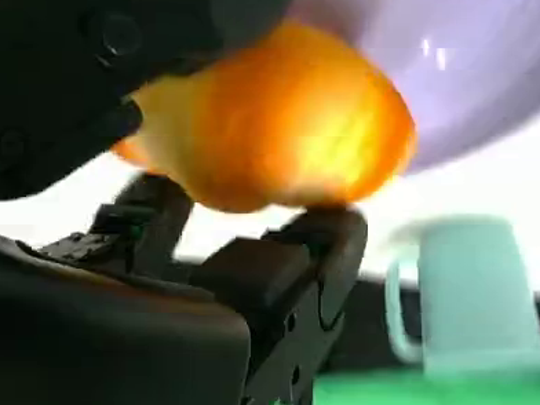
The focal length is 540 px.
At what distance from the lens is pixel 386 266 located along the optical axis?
478 millimetres

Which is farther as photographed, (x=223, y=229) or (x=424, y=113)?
(x=223, y=229)

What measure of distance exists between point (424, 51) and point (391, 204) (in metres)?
0.169

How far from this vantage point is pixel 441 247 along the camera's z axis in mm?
378

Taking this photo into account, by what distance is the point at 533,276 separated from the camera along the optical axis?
0.494 metres

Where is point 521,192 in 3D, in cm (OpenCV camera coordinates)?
(16.0, -0.7, 34.6)

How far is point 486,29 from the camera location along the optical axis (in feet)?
0.643

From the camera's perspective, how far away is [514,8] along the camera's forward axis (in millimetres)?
185

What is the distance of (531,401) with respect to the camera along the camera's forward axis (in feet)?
2.477

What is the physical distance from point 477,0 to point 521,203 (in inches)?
8.31

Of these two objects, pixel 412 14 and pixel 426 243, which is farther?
pixel 426 243

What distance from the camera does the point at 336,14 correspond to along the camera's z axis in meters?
0.197

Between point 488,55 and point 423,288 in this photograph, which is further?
point 423,288

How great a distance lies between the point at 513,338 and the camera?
34.3 centimetres

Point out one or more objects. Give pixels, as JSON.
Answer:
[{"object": "bread", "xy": [280, 117]}]

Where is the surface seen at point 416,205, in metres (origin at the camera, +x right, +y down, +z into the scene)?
(0.099, 0.002, 0.368)

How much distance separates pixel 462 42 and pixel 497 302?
0.681 feet

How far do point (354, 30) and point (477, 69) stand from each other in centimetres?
5.2
